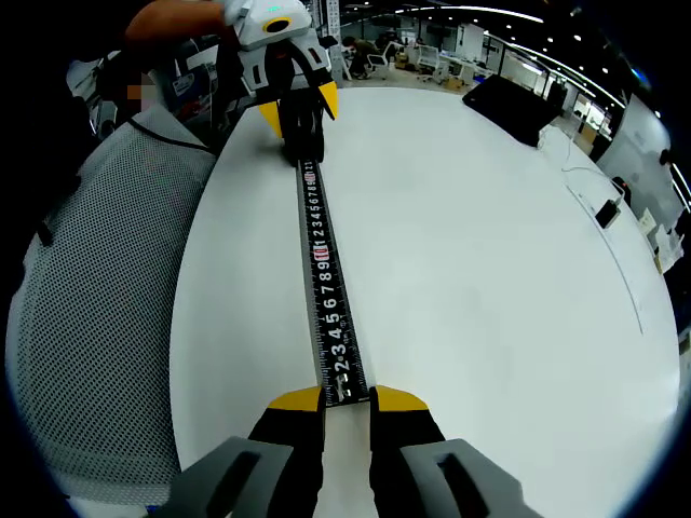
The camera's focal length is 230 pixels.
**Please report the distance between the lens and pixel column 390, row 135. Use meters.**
Maybe 0.275 m.

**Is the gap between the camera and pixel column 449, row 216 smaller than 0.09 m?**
No.

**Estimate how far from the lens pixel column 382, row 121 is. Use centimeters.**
It's roughly 30.2 cm from the lens.

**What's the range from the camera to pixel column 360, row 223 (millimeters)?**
192 mm.

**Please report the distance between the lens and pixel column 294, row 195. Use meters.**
Somewhere near 0.215 m.

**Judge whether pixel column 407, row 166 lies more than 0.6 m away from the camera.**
No.

